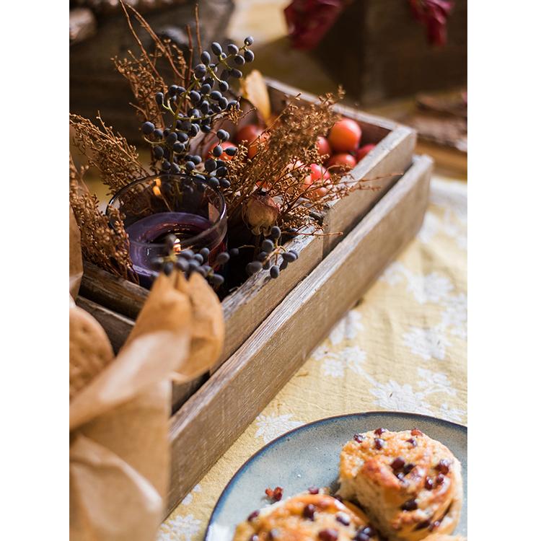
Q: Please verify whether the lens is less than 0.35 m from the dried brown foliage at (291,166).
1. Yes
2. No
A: 2. No
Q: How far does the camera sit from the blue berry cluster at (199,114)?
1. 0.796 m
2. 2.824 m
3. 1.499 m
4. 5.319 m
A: 1. 0.796 m
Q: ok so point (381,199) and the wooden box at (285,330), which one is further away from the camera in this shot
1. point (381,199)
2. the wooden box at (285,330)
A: 1. point (381,199)
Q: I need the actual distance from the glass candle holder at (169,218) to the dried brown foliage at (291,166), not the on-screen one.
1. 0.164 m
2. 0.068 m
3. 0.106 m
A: 3. 0.106 m
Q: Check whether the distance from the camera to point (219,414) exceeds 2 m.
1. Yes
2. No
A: 2. No
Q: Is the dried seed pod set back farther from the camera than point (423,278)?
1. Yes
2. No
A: 2. No
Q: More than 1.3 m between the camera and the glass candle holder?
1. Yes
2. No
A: 2. No
